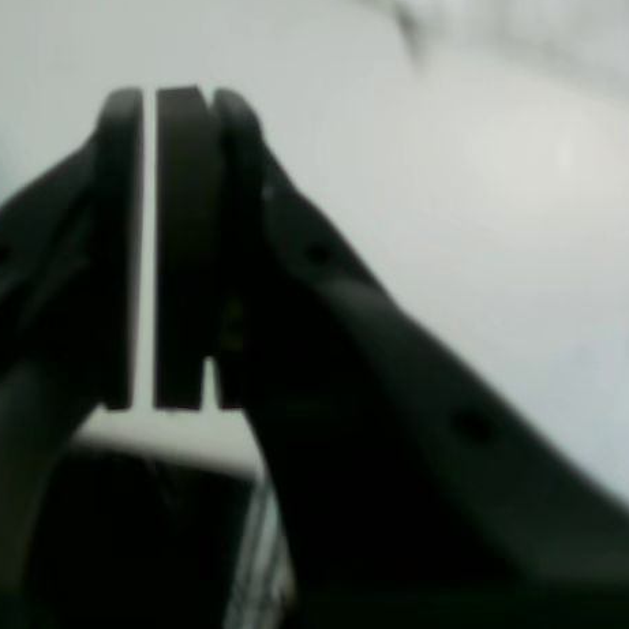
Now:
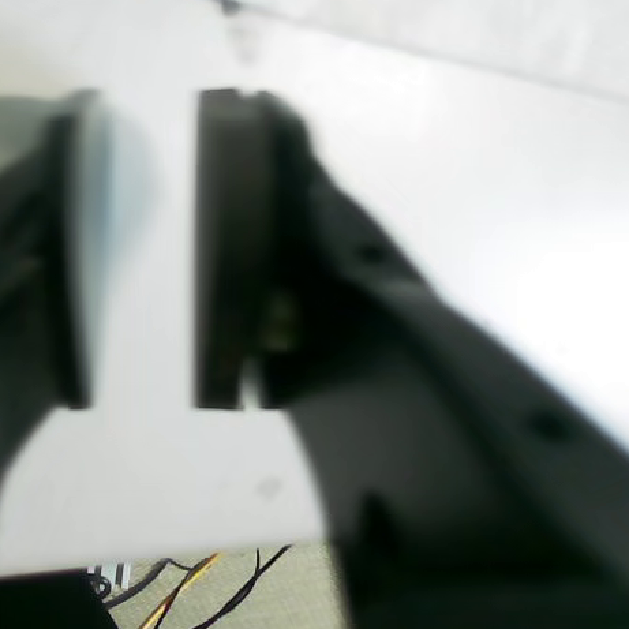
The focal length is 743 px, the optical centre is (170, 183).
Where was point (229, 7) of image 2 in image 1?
[408, 27]
